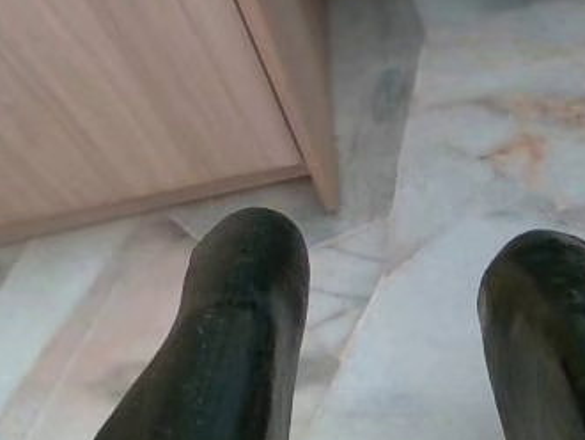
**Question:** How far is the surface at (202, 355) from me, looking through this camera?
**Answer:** 0.067 metres

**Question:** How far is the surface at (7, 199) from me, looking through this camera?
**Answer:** 0.758 metres

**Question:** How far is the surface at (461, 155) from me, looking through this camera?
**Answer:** 0.789 metres

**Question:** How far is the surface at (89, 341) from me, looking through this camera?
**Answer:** 0.783 metres

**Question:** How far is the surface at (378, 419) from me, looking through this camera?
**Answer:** 0.644 metres

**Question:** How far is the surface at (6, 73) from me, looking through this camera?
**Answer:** 0.620 metres

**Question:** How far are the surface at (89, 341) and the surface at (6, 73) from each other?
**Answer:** 0.301 metres

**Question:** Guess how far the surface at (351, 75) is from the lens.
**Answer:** 0.904 metres

